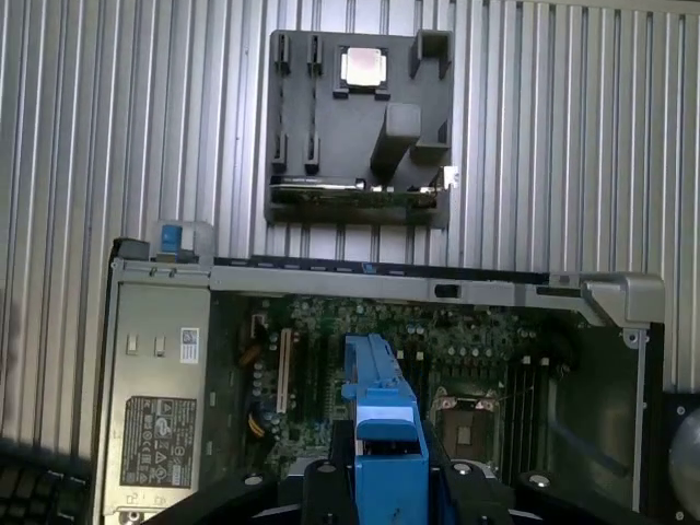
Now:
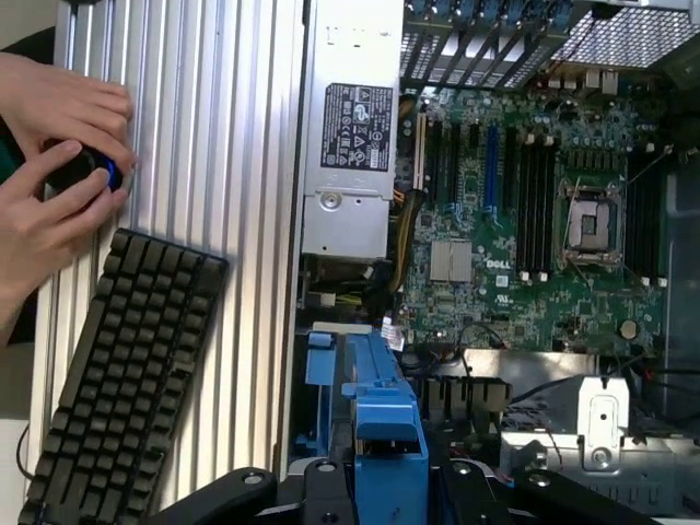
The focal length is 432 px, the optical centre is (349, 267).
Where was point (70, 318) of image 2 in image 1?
out of view
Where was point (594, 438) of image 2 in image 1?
out of view
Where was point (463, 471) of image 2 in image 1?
on the gripper
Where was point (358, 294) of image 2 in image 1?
out of view
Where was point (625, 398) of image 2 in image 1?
out of view
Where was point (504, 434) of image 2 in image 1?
out of view
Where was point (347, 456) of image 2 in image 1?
on the gripper
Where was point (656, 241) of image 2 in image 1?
[535, 451]
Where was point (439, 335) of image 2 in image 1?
out of view
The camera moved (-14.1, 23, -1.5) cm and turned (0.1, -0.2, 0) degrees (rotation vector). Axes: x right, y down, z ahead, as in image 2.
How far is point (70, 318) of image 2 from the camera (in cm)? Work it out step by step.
Same point in image 1: out of view, so can't triangulate
Depth by eye ≈ 47.1 cm
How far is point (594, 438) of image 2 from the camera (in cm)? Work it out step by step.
Same point in image 1: out of view, so can't triangulate
Depth by eye ≈ 38.7 cm
